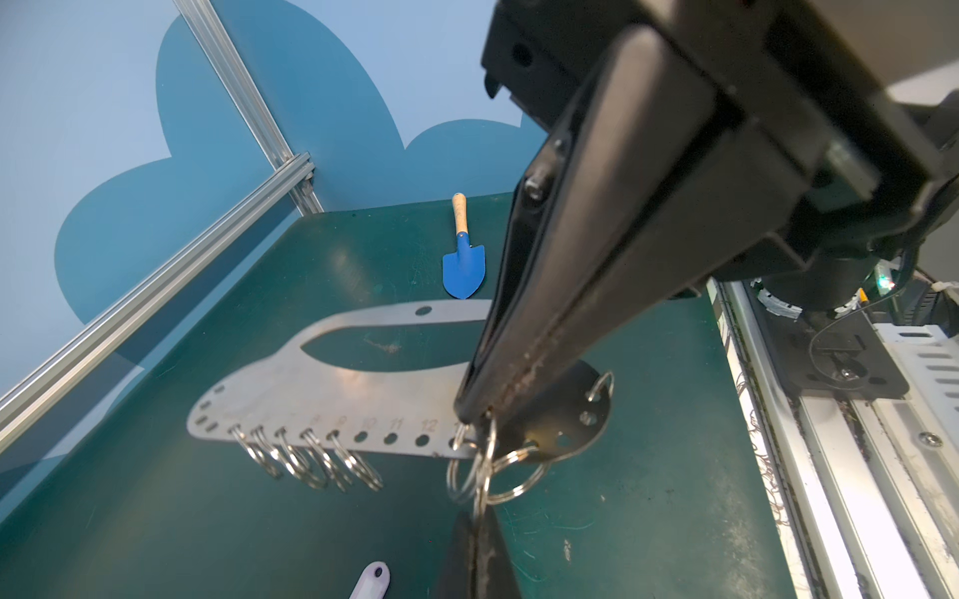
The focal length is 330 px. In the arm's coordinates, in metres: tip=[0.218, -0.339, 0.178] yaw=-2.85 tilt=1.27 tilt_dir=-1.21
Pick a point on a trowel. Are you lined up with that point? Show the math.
Trowel: at (463, 265)
Where the gripper would land, going straight down: below the picture
Error right in the picture ~ -0.040 m
Error up in the picture ~ 0.348 m
Picture right, in the arm's axes = (cos(yaw), sin(yaw)) = (cos(-2.85), sin(-2.85)) = (-0.958, -0.287)
Picture up, in the arm's axes = (-sin(yaw), cos(yaw)) = (0.287, -0.958)
Move = error right * picture right + error up * picture up = -0.040 * (-0.958, -0.287) + 0.348 * (0.287, -0.958) = (0.138, -0.322) m
Goal = tip + move = (0.218, -0.339) + (0.138, -0.322) = (0.356, -0.661) m
Distance to move = sqrt(0.138**2 + (-0.322)**2) = 0.350 m
Lined up (within 0.02 m)? 0.350 >= 0.02, so no
